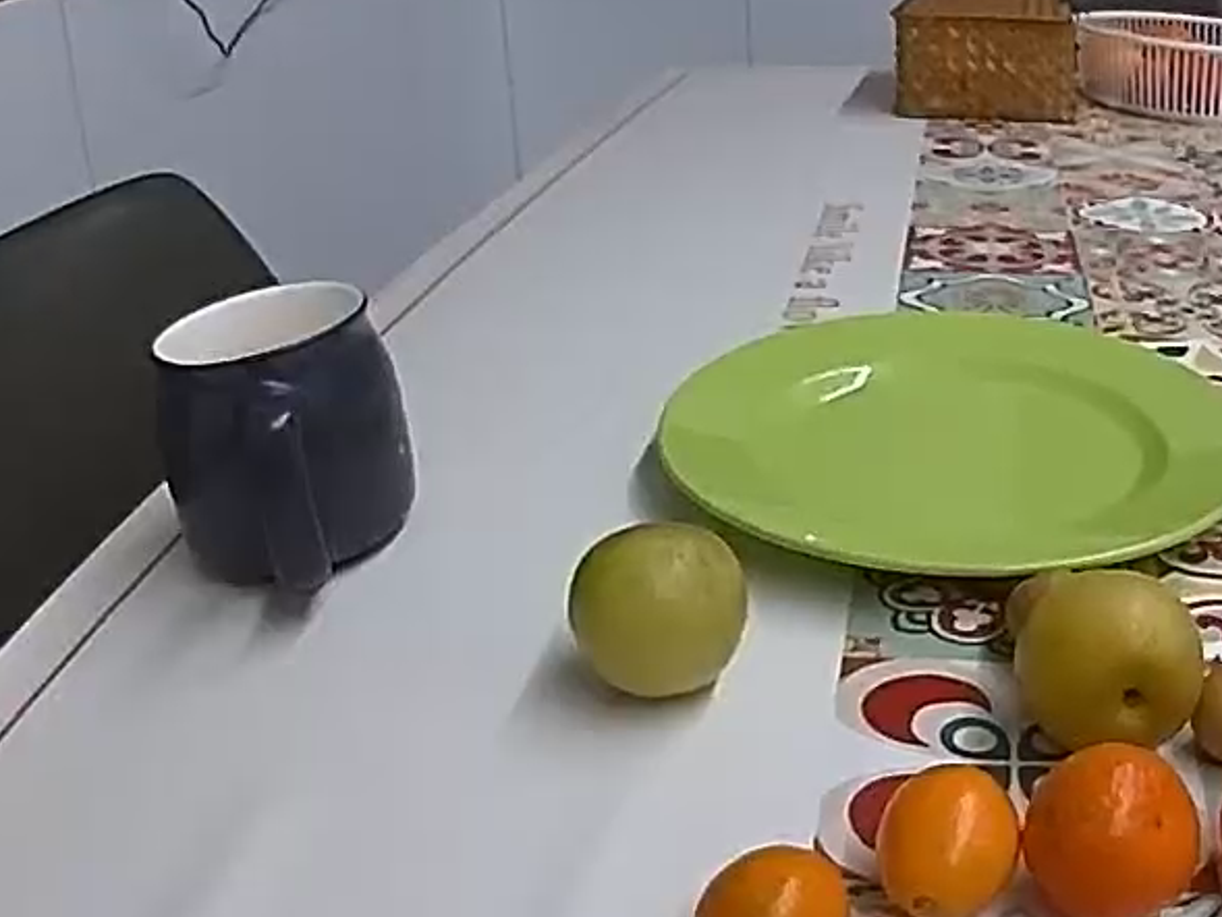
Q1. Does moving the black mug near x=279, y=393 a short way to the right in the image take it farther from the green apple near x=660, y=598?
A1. no

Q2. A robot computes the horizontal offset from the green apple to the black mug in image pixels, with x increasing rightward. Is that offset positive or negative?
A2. negative

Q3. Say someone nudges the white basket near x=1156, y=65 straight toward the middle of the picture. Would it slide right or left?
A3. left

